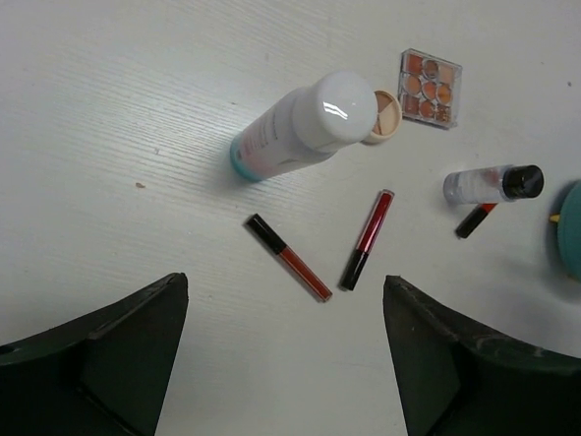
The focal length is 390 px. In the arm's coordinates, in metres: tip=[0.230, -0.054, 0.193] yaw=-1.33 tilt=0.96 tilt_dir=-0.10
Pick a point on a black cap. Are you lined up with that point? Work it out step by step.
Black cap: at (524, 181)
Going straight down, the gripper lands at: (197, 259)
Gap right in the image ≈ 0.260 m
Gap up in the image ≈ 0.067 m
Image right, in the arm's axes = (cos(yaw), sin(yaw)) = (cos(-1.33), sin(-1.33)) = (0.238, -0.971)
Image up, in the arm's axes = (-sin(yaw), cos(yaw)) = (0.971, 0.238)
Move = gap right · image right + gap up · image up = 0.260 · (0.238, -0.971) + 0.067 · (0.971, 0.238) = (0.127, -0.237) m
Goal = tip + move = (0.230, -0.054) + (0.127, -0.237) = (0.357, -0.291) m
Distance to move = √(0.127² + (-0.237)²) = 0.269 m
Lined up (within 0.02 m)? 0.269 ≥ 0.02, so no
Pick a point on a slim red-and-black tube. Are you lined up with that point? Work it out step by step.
Slim red-and-black tube: at (377, 216)
Going straight down, the gripper lands at: (197, 259)
Gap right in the image ≈ 0.169 m
Gap up in the image ≈ 0.039 m
Image right, in the arm's axes = (cos(yaw), sin(yaw)) = (cos(-1.33), sin(-1.33)) = (0.238, -0.971)
Image up, in the arm's axes = (-sin(yaw), cos(yaw)) = (0.971, 0.238)
Move = gap right · image right + gap up · image up = 0.169 · (0.238, -0.971) + 0.039 · (0.971, 0.238) = (0.078, -0.155) m
Goal = tip + move = (0.230, -0.054) + (0.078, -0.155) = (0.308, -0.209) m
Distance to move = √(0.078² + (-0.155)²) = 0.174 m
Lined up (within 0.02 m)? 0.174 ≥ 0.02, so no
